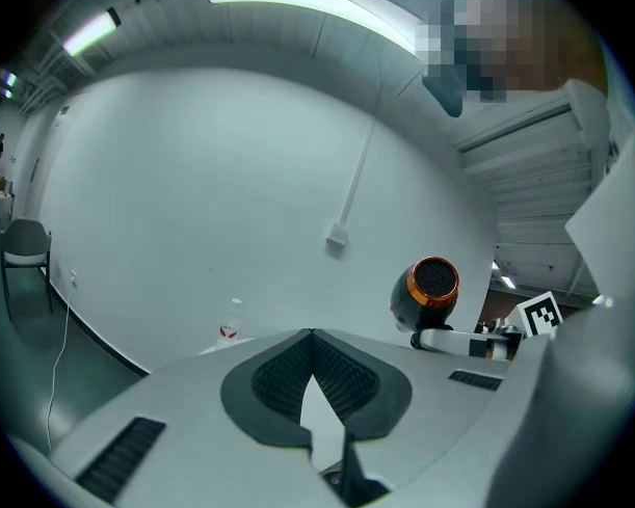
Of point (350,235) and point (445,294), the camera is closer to point (445,294).
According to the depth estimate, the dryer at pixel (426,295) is 14.4 cm from the camera.
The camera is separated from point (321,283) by 77.6 cm.
